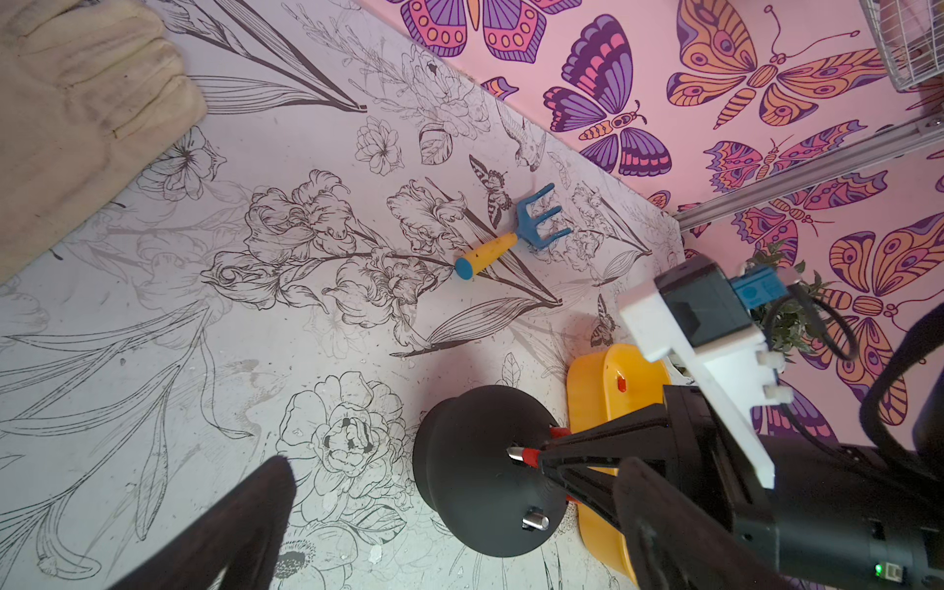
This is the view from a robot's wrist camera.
(1) Is the beige glove leftward or rightward of the gripper?
Solution: left
(2) Does reaching the yellow handle mean moving the hand left or right?
Solution: right
(3) Advance the TCP 30 centimetres along its approach direction: would it remain short of the beige glove?
Solution: no
(4) How much do I need to move up or down, in my own frame, to center the gripper on the beige glove? Round it.
Solution: up 10 centimetres
